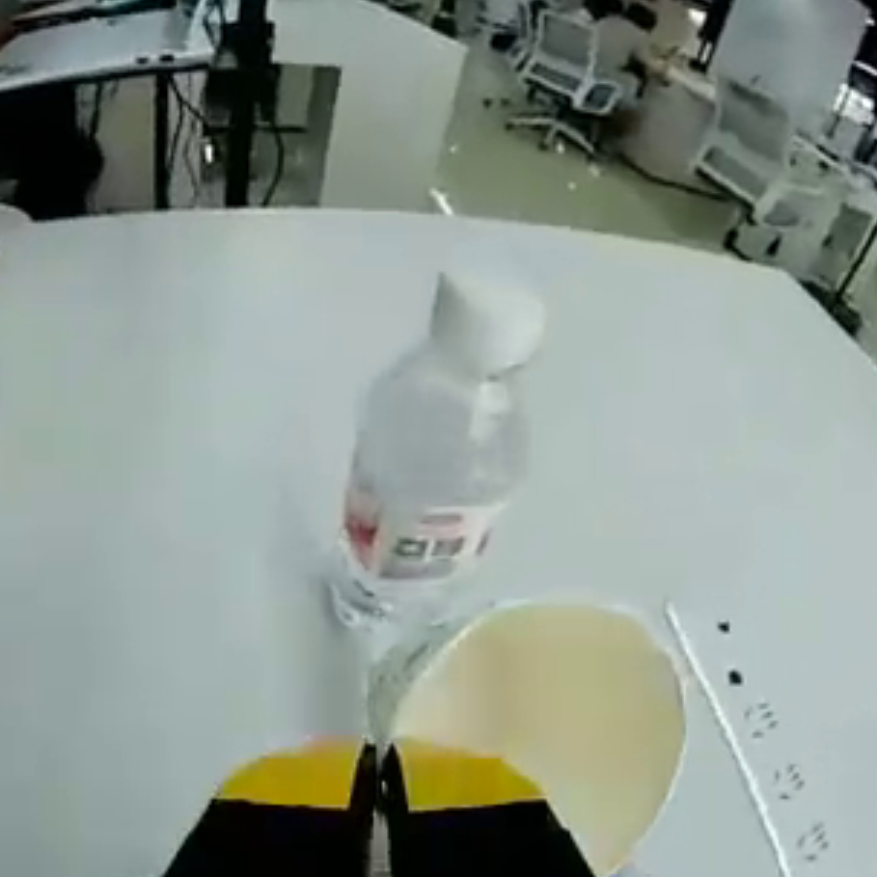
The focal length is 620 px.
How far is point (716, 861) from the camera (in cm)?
23.6
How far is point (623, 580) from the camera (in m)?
0.349
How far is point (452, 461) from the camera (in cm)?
21.4
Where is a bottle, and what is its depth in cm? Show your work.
Position in the image: (426, 487)
Edges: (357, 434), (526, 461)
Apparent size = √((526 − 357)² + (461 − 434)²) = 171 px
True size ≈ 6.4 cm
Distance from the camera = focal length × true size ÷ apparent size = 620 × 6.4 ÷ 171 = 23.2 cm
